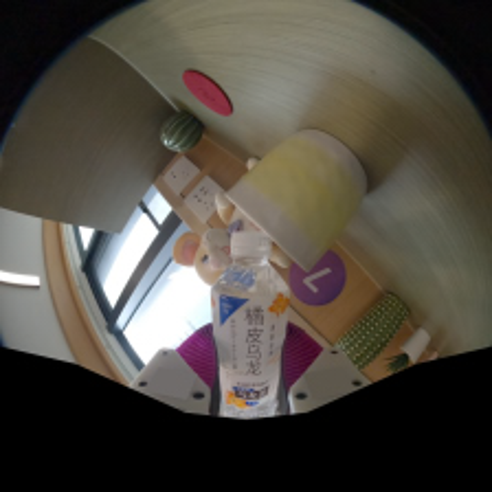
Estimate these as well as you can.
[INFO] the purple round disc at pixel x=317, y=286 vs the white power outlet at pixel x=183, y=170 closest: The purple round disc
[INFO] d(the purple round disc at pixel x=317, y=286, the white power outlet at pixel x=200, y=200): 12.7 in
